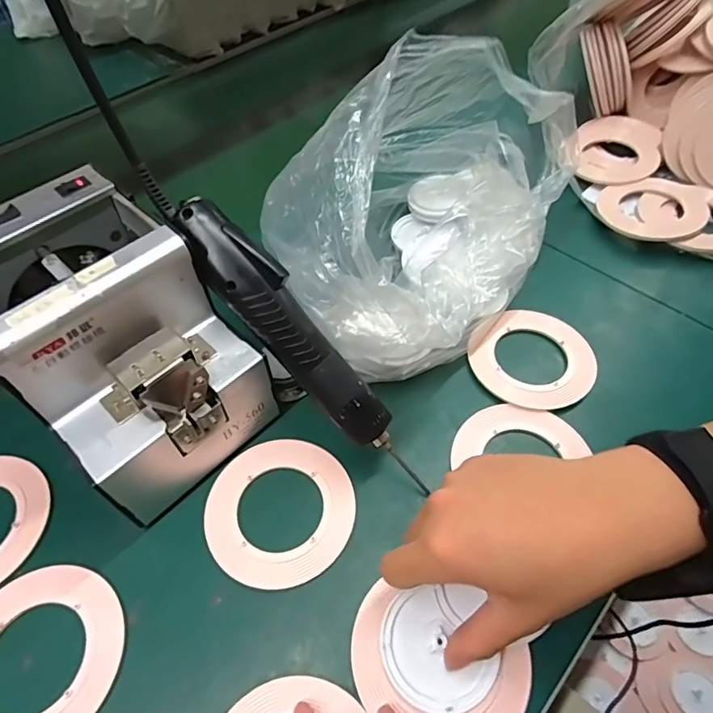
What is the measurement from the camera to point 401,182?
53.1 cm

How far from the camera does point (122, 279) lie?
0.926ft

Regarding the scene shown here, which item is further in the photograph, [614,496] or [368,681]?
[368,681]

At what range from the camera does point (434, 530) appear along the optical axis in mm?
249

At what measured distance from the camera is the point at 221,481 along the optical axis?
355 millimetres

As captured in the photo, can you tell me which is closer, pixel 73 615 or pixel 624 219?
pixel 73 615

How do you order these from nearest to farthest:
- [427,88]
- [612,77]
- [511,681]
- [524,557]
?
[524,557] < [511,681] < [427,88] < [612,77]

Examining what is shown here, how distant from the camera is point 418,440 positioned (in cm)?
37.8

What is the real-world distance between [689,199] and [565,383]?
26.9cm

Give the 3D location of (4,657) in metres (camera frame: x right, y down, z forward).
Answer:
(-0.211, 0.181, 0.294)

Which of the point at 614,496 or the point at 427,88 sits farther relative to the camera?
the point at 427,88

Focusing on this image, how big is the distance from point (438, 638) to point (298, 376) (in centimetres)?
18.0

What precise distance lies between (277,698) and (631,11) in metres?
0.753

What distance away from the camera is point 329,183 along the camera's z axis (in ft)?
0.974

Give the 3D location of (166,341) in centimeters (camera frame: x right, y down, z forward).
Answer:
(-11.8, -0.9, 30.5)

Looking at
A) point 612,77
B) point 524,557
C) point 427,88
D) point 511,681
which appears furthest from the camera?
point 612,77

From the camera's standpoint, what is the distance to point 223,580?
1.040 ft

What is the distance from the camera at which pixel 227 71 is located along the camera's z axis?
838 mm

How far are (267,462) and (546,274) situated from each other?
30.8 centimetres

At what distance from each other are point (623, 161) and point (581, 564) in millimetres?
503

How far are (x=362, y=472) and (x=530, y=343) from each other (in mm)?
185

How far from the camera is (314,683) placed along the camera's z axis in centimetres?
28.2

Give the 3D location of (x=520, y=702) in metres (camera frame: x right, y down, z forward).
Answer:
(0.091, 0.194, 0.274)
